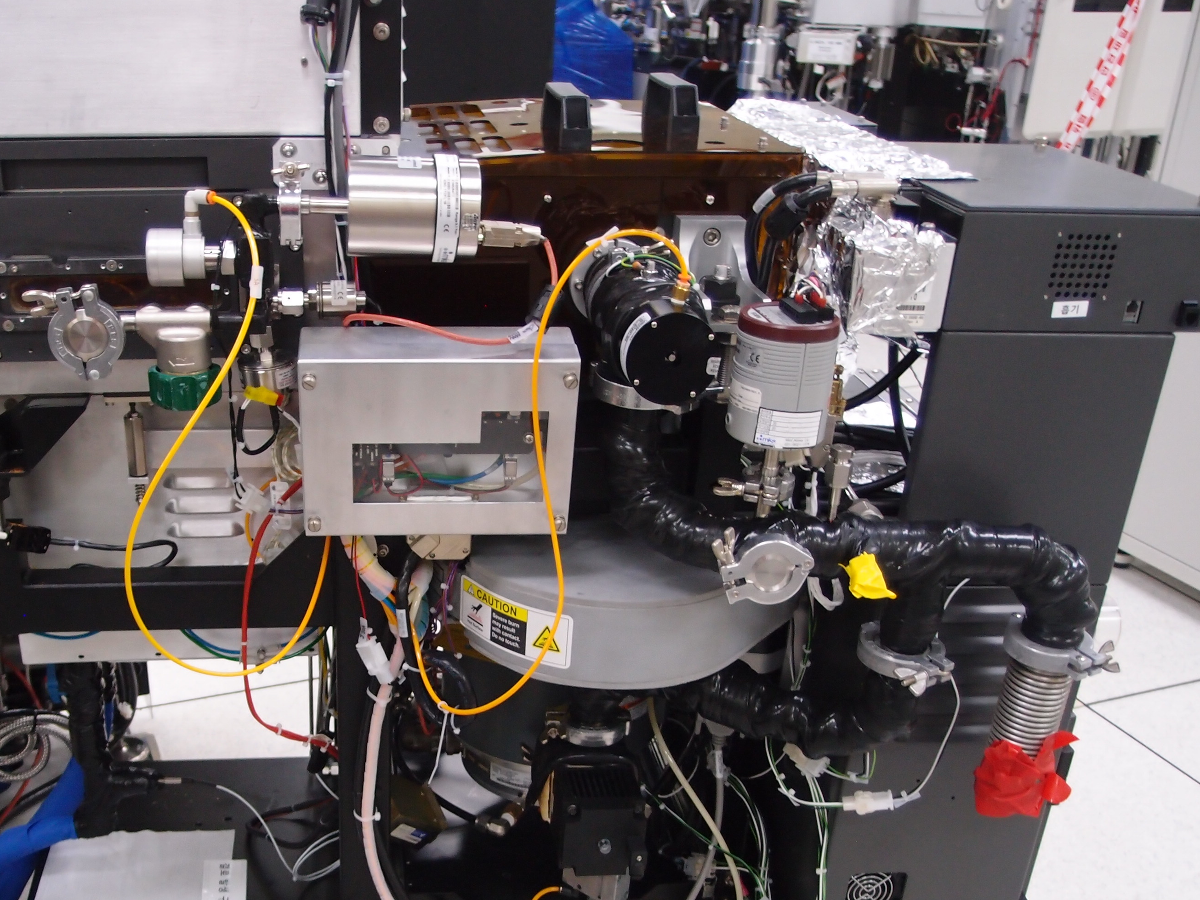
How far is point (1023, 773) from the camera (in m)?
1.193
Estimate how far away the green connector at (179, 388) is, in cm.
115.0
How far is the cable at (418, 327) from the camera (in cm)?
116.2
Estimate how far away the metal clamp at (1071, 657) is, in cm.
116.2
